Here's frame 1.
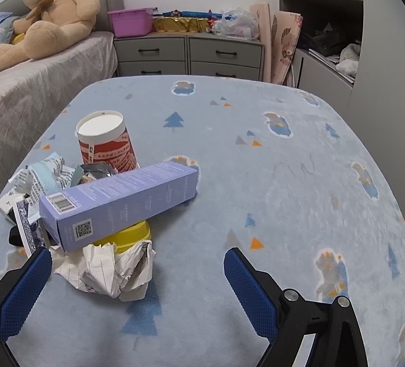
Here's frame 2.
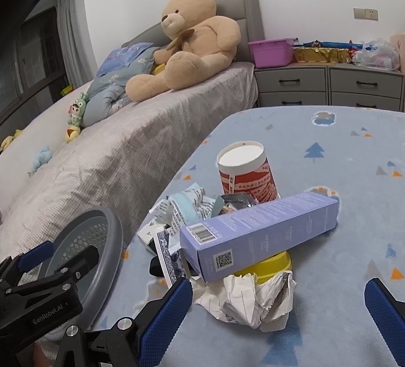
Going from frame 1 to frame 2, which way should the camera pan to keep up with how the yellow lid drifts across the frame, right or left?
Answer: Right.
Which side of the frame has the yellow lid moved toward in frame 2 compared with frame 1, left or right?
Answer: Right.
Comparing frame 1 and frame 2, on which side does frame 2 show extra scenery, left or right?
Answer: Left.
